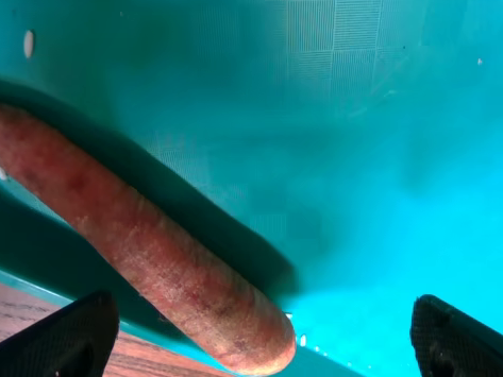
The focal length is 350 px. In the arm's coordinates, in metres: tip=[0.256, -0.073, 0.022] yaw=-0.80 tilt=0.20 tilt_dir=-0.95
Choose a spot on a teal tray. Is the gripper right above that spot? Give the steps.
Teal tray: at (357, 132)
Spot straight below the gripper: (246, 240)
Offset right in the image ≈ 0.036 m
Offset up in the image ≈ 0.039 m
Image right, in the arm's axes = (cos(yaw), sin(yaw)) = (cos(-0.80), sin(-0.80)) = (0.697, -0.717)
Image up, in the arm's axes = (-sin(yaw), cos(yaw)) = (0.717, 0.697)
Move = offset right · image right + offset up · image up = 0.036 · (0.697, -0.717) + 0.039 · (0.717, 0.697) = (0.053, 0.001) m
Target = tip + move = (0.256, -0.073) + (0.053, 0.001) = (0.309, -0.072) m
Length of the move = √(0.053² + 0.001²) = 0.053 m
Lined up (within 0.02 m)? 0.053 ≥ 0.02, so no
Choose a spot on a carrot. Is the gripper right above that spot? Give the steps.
Carrot: at (202, 295)
Spot straight below the gripper: (246, 240)
Offset right in the image ≈ -0.016 m
Offset up in the image ≈ -0.001 m
Image right, in the arm's axes = (cos(yaw), sin(yaw)) = (cos(-0.80), sin(-0.80)) = (0.697, -0.717)
Image up, in the arm's axes = (-sin(yaw), cos(yaw)) = (0.717, 0.697)
Move = offset right · image right + offset up · image up = -0.016 · (0.697, -0.717) + (-0.001) · (0.717, 0.697) = (-0.012, 0.011) m
Target = tip + move = (0.256, -0.073) + (-0.012, 0.011) = (0.244, -0.062) m
Length of the move = √((-0.012)² + 0.011²) = 0.016 m
Lined up (within 0.02 m)? 0.016 < 0.02, so yes
